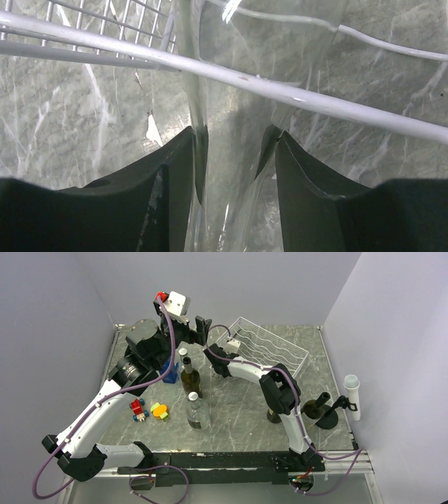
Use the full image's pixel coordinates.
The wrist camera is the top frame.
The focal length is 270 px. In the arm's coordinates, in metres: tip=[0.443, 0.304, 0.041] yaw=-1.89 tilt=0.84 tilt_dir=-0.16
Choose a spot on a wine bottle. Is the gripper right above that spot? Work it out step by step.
Wine bottle: at (258, 32)
Going straight down, the gripper lands at: (247, 126)
Gap right in the picture ~ 0.009 m
Gap up in the picture ~ 0.060 m
Picture right, in the arm's axes = (cos(yaw), sin(yaw)) = (cos(-1.89), sin(-1.89)) = (-0.314, -0.949)
Picture up, in the arm's axes = (-sin(yaw), cos(yaw)) = (0.949, -0.314)
Move = gap right * picture right + gap up * picture up = 0.009 * (-0.314, -0.949) + 0.060 * (0.949, -0.314) = (0.054, -0.027) m
Goal = tip + move = (0.443, 0.304) + (0.054, -0.027) = (0.497, 0.277) m
Distance to move = sqrt(0.054**2 + (-0.027)**2) = 0.060 m
Lined up (within 0.02 m)? 0.060 >= 0.02, so no
